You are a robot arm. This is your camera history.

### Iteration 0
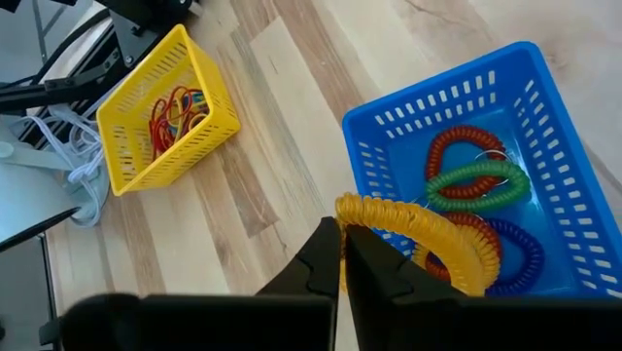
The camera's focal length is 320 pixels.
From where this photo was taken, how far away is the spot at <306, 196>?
It's 0.28 m away.
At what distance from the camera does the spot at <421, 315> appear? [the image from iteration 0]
The spot at <421, 315> sits about 0.05 m away.

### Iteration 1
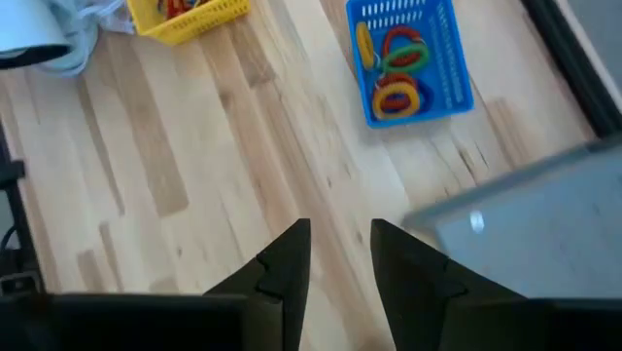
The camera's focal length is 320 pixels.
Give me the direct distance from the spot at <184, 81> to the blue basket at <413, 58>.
Around 0.31 m, point to point.
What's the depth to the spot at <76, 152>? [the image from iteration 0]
That's 0.39 m.
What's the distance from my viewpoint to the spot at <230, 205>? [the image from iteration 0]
Depth: 0.32 m.
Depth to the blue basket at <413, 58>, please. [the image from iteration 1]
The camera is 0.39 m from the blue basket at <413, 58>.
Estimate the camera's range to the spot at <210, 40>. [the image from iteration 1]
0.44 m from the camera.
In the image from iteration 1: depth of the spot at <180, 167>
The depth is 0.42 m.
